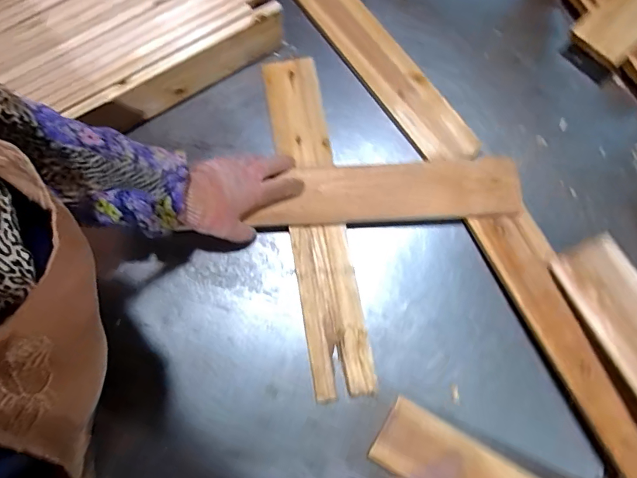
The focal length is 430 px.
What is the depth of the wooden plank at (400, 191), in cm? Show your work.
Opposite edges: (250, 215), (521, 199)
Actual span ≈ 36.9 cm
Span in pixels = √((521 − 250)² + (215 − 199)²) = 271 px
Depth = focal length × actual span ÷ span in pixels = 430 × 36.9 ÷ 271 = 58.5 cm
